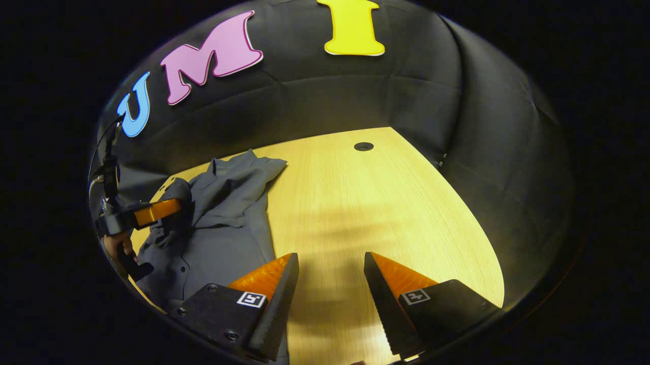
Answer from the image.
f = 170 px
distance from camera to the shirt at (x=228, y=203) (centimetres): 29.3
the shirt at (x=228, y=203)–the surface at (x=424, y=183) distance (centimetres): 40.5
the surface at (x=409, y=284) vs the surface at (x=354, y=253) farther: surface at (x=354, y=253)
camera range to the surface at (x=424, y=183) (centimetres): 28.9
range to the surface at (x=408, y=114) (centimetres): 47.2
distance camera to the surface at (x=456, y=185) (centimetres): 45.2
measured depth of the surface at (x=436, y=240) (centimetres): 18.9
